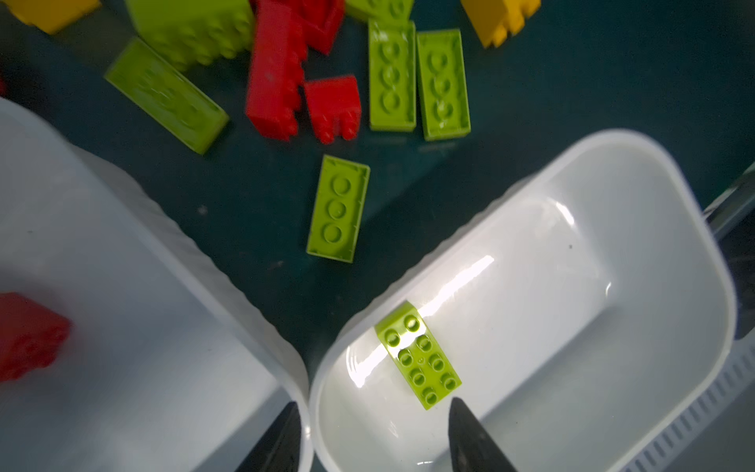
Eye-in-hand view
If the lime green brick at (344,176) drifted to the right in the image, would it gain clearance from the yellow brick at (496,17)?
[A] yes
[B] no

B

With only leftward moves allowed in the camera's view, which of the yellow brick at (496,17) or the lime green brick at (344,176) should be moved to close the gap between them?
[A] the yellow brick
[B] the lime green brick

A

